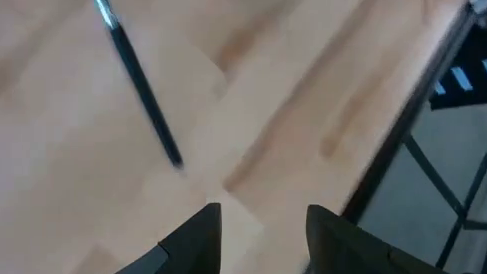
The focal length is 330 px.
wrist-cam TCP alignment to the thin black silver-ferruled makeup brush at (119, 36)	left: 8 centimeters / up: 6 centimeters
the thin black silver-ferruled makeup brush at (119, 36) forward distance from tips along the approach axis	9 centimeters
